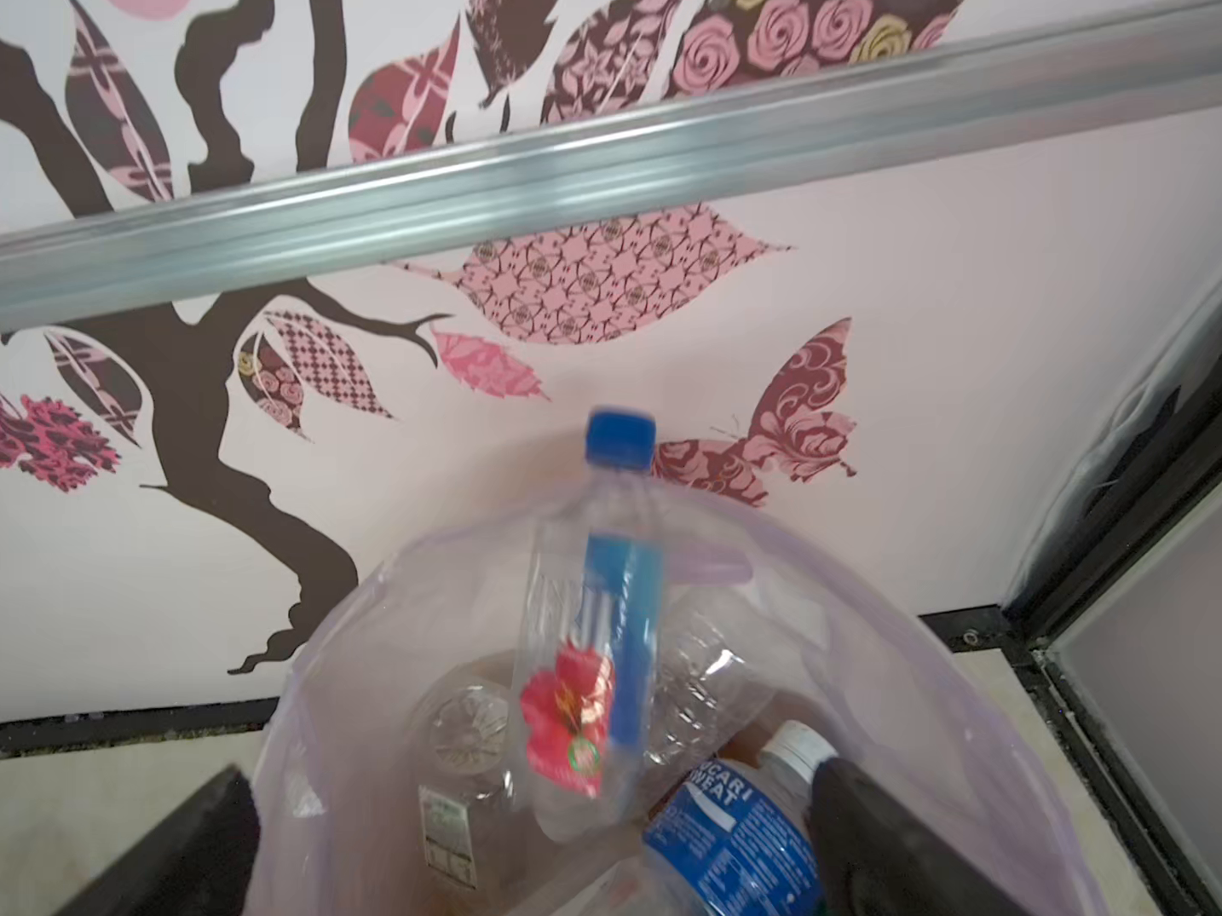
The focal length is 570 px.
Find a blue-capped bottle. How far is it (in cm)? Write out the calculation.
Location: (585, 667)
Edges: (524, 618), (656, 633)
Apparent size = sqrt((656 - 524)**2 + (633 - 618)**2) = 133 px
Real size ~ 5.7 cm
Distance from the camera = focal length * real size / apparent size = 570 * 5.7 / 133 = 24.4 cm
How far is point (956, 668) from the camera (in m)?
0.20
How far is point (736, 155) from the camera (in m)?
0.23
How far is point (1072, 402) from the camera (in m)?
0.38
